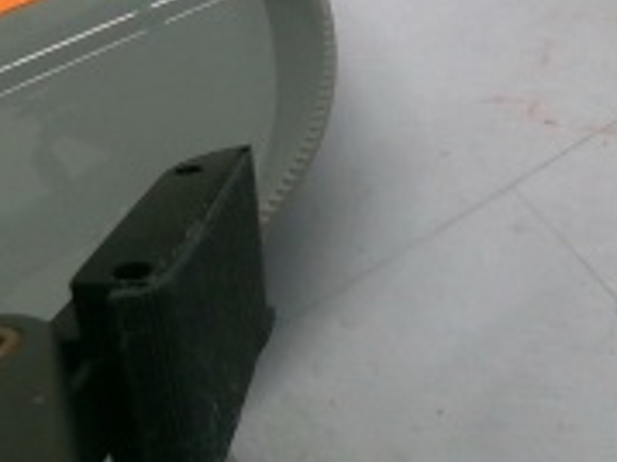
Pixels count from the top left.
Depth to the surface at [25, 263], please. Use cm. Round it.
Its depth is about 19 cm.

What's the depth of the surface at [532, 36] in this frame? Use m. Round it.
Maybe 0.21 m.

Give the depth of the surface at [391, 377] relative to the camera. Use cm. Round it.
The surface at [391, 377] sits about 16 cm away.

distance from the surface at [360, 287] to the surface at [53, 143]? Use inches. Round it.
Somewhere around 4 in.

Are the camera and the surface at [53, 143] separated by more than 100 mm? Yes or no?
yes

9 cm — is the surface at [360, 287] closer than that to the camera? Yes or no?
no

